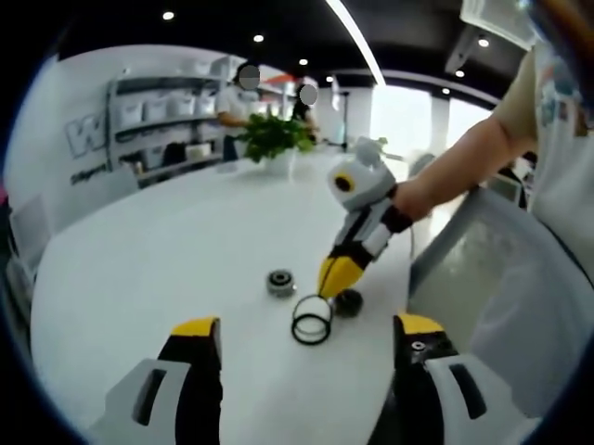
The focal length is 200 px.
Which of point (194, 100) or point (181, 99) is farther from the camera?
point (194, 100)

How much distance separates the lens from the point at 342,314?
234 mm

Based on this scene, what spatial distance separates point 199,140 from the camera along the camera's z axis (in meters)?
2.353

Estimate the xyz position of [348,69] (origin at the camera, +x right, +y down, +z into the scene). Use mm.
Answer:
(1066, -3732, 3440)

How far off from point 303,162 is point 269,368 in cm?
118.0

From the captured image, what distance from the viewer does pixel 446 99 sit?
10.518ft

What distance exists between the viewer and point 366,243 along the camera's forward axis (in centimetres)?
19.5

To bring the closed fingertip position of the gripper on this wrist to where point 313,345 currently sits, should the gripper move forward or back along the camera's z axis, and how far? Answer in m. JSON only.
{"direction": "forward", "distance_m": 0.080}

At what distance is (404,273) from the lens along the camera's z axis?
30.5 cm

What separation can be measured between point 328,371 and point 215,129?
10.223ft

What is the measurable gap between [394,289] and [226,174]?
3.007ft

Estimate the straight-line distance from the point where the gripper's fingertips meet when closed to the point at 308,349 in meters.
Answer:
0.108

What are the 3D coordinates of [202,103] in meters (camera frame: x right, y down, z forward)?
(-1.172, -1.457, 1.755)

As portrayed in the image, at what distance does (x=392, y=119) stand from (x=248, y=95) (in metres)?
4.282

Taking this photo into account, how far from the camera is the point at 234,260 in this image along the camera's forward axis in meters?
0.329

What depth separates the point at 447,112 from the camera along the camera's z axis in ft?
11.011

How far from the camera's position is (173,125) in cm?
180.5

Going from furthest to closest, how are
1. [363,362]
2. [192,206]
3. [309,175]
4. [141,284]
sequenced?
[309,175]
[192,206]
[141,284]
[363,362]

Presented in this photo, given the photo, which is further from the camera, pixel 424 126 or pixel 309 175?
pixel 424 126

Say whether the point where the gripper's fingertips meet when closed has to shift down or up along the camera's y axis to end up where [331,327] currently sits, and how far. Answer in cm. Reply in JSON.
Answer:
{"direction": "down", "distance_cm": 6.3}

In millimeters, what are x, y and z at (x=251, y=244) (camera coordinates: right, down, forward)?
(-100, 32, 378)

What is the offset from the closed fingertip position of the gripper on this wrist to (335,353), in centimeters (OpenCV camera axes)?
(3.2, 8.1, 6.9)

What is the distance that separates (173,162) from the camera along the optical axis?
5.827ft

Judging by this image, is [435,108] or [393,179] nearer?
[393,179]

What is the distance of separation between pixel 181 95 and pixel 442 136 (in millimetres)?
5510

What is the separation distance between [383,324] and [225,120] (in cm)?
160.5

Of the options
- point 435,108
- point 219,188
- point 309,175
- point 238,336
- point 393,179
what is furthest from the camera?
point 435,108
